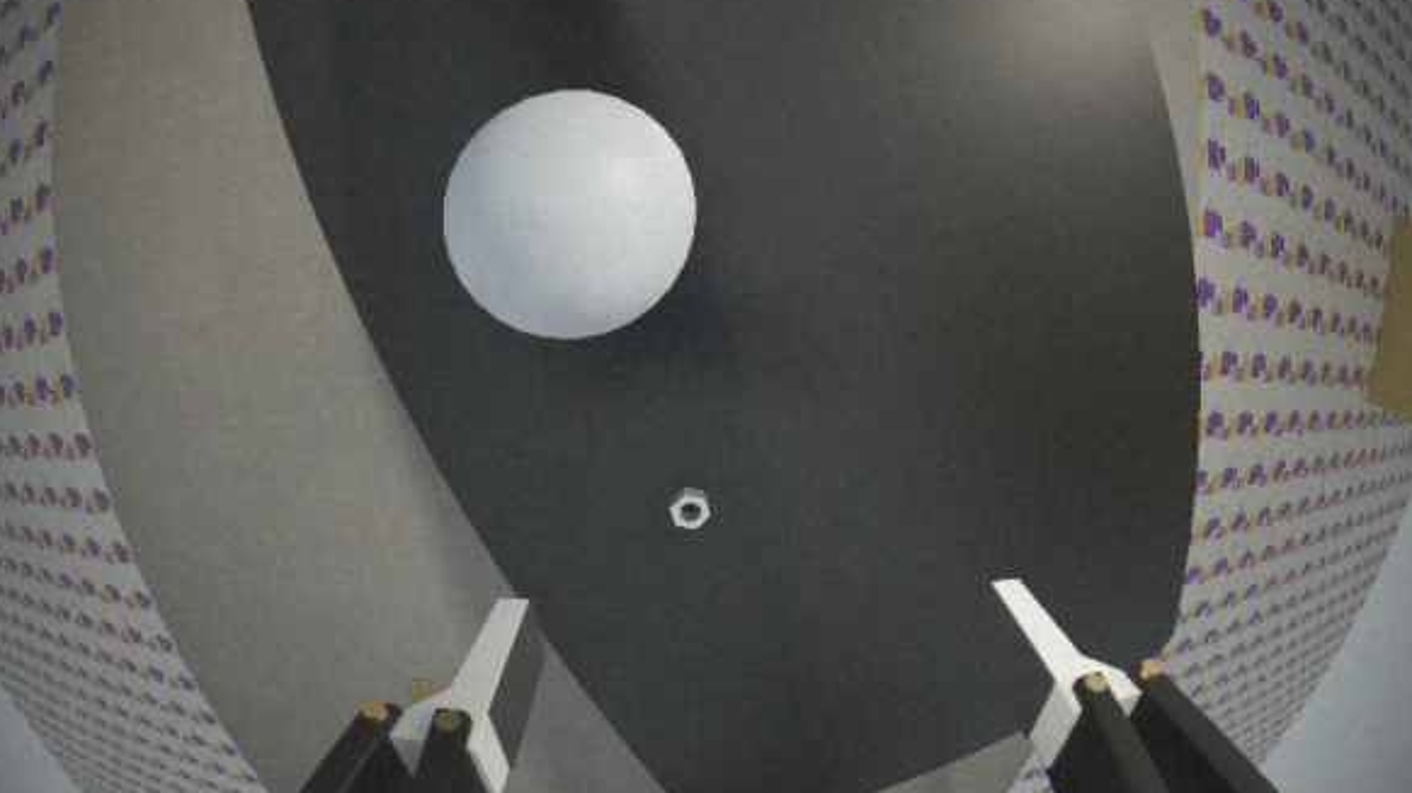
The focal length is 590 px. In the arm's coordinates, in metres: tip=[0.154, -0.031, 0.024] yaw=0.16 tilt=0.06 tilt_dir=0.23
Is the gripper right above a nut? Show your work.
Nut: pixel (692, 517)
Going straight down, the gripper lands at: (726, 460)
Error right in the picture ≈ -0.013 m
Error up in the picture ≈ -0.021 m
Picture right, in the arm's axes = (cos(yaw), sin(yaw)) = (cos(0.16), sin(0.16)) = (0.987, 0.159)
Picture up, in the arm's axes = (-sin(yaw), cos(yaw)) = (-0.159, 0.987)
Move = error right · picture right + error up · picture up = -0.013 · (0.987, 0.159) + (-0.021) · (-0.159, 0.987) = (-0.009, -0.023) m
New position = tip + move = (0.154, -0.031) + (-0.009, -0.023) = (0.145, -0.054) m
Length of the move = √((-0.009)² + (-0.023)²) = 0.025 m
Lined up (within 0.02 m)? 0.025 ≥ 0.02, so no
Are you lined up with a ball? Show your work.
Ball: pixel (568, 214)
Going straight down, the gripper lands at: (726, 460)
Error right in the picture ≈ -0.039 m
Error up in the picture ≈ 0.088 m
Picture right, in the arm's axes = (cos(yaw), sin(yaw)) = (cos(0.16), sin(0.16)) = (0.987, 0.159)
Picture up, in the arm's axes = (-sin(yaw), cos(yaw)) = (-0.159, 0.987)
Move = error right · picture right + error up · picture up = -0.039 · (0.987, 0.159) + 0.088 · (-0.159, 0.987) = (-0.052, 0.081) m
New position = tip + move = (0.154, -0.031) + (-0.052, 0.081) = (0.102, 0.050) m
Length of the move = √((-0.052)² + 0.081²) = 0.096 m
Lined up (within 0.02 m)? 0.096 ≥ 0.02, so no
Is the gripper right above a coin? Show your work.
Coin: pixel (423, 689)
Going straight down, the gripper lands at: (726, 460)
Error right in the picture ≈ -0.148 m
Error up in the picture ≈ -0.119 m
Picture right, in the arm's axes = (cos(yaw), sin(yaw)) = (cos(0.16), sin(0.16)) = (0.987, 0.159)
Picture up, in the arm's axes = (-sin(yaw), cos(yaw)) = (-0.159, 0.987)
Move = error right · picture right + error up · picture up = -0.148 · (0.987, 0.159) + (-0.119) · (-0.159, 0.987) = (-0.127, -0.141) m
New position = tip + move = (0.154, -0.031) + (-0.127, -0.141) = (0.027, -0.172) m
Length of the move = √((-0.127)² + (-0.141)²) = 0.190 m
Lined up (within 0.02 m)? 0.190 ≥ 0.02, so no
